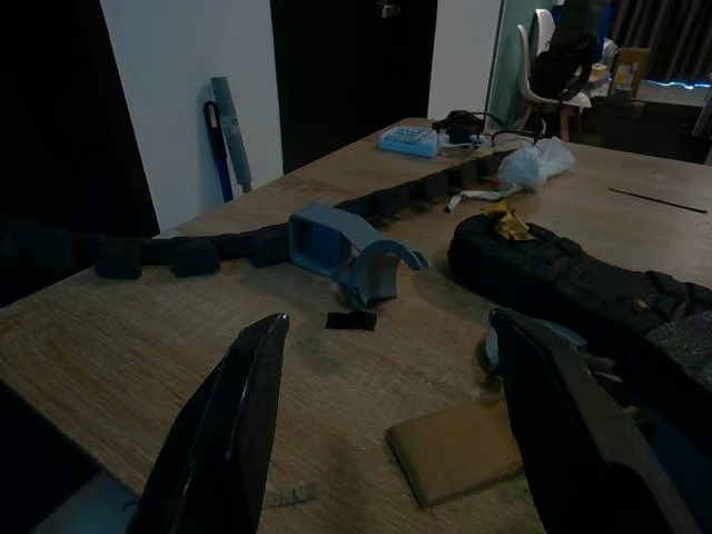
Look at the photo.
Pixel 130,145 and the small brown card at 456,451: which is further from the camera? pixel 130,145
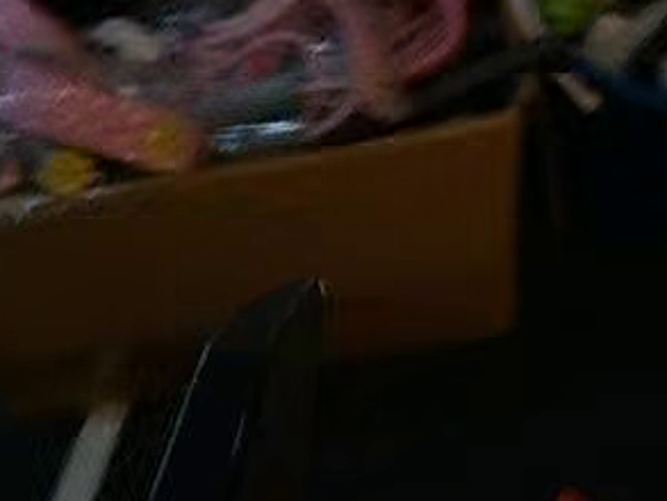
Pixel 274,96 and pixel 597,461: which is further from the camera? pixel 597,461
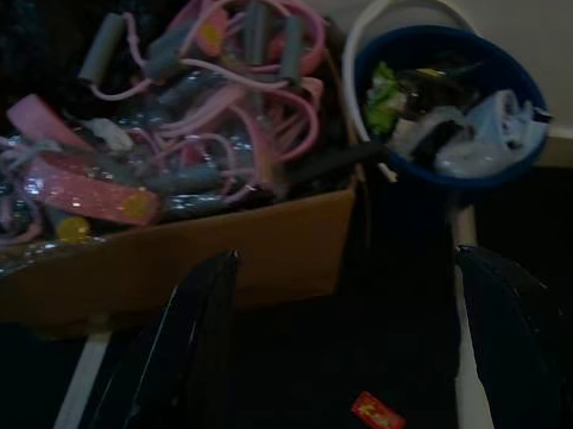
Pixel 209,71 and the red wrapper at 378,416: which is further from the camera? red wrapper at 378,416
